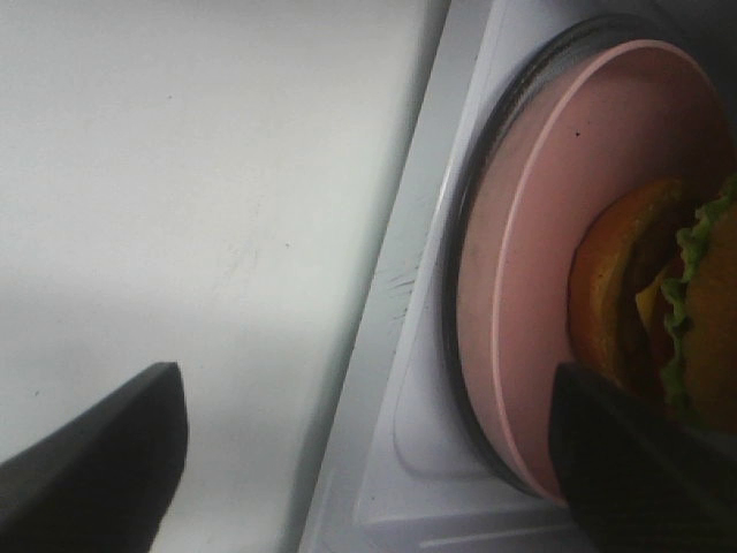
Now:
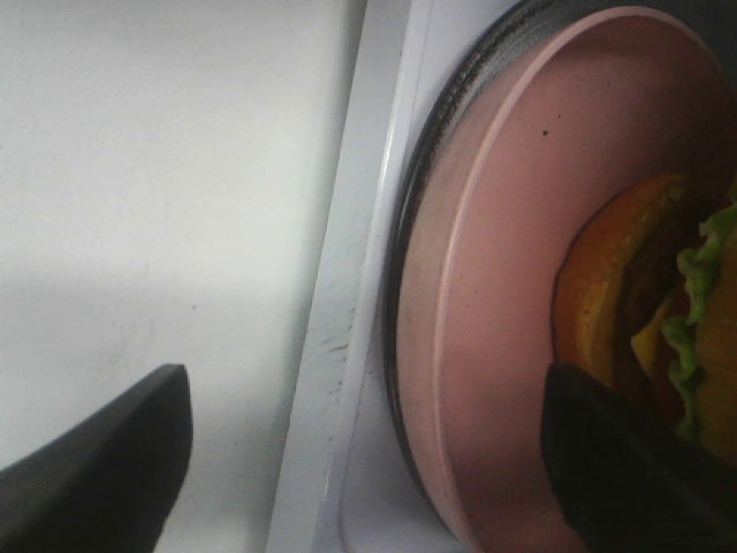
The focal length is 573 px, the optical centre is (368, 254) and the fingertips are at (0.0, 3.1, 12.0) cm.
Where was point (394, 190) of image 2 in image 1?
[461, 164]
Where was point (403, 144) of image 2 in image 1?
[471, 129]
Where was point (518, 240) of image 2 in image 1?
[550, 218]
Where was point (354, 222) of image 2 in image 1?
[424, 188]
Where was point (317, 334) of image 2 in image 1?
[384, 275]
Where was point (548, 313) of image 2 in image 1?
[566, 281]
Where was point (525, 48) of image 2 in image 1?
[568, 66]
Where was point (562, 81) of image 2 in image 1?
[594, 96]
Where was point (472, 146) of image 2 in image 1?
[530, 139]
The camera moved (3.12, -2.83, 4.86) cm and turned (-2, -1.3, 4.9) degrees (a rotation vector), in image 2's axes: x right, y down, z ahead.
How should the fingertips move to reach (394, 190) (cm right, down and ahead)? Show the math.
Match in image 1: (461, 164)
Lens distortion: small
Without the rotation = (461, 164) rotated by (2, 1.3, -4.9) degrees = (466, 135)
Disparity in x = 466 - 394 = 72 px
Pixels from centre = 466 - 368 = 98 px
Depth = (focal length × move right - pixels from centre × move ahead) / disparity = (573 × 3.12 - 98 × 4.86) / 72 = (1787.76 - 476.28) / 72 = 1311.48 / 72 = 18.2 cm
Right of the camera = (x - centre x) × depth / focal length = (394 - 368) × 18.2 / 573 = 0.8 cm
Down from the camera = (y - centre y) × depth / focal length = (190 - 254) × 18.2 / 573 = -2.0 cm
From the fingertips = (right, down, depth) - fingertips = (0.8, -2.0, 18.2) - (0.0, 3.1, 12.0) = (0.8, -5.1, 6.2) cm
If I closed now, would that point be between the fingertips? no
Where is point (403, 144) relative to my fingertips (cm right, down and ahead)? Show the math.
Match in image 1: (471, 129)
Lens distortion: small
Without the rotation = (471, 129) rotated by (2, 1.3, -4.9) degrees = (473, 98)
Disparity in x = 473 - 403 = 70 px
Pixels from centre = 473 - 368 = 105 px
Depth = (focal length × move right - pixels from centre × move ahead) / disparity = (573 × 3.12 - 105 × 4.86) / 70 = (1787.76 - 510.3) / 70 = 1277.46 / 70 = 18.2 cm
Right of the camera = (x - centre x) × depth / focal length = (403 - 368) × 18.2 / 573 = 1.1 cm
Down from the camera = (y - centre y) × depth / focal length = (144 - 254) × 18.2 / 573 = -3.5 cm
From the fingertips = (right, down, depth) - fingertips = (1.1, -3.5, 18.2) - (0.0, 3.1, 12.0) = (1.1, -6.6, 6.2) cm
If I closed now, would that point be between the fingertips? no
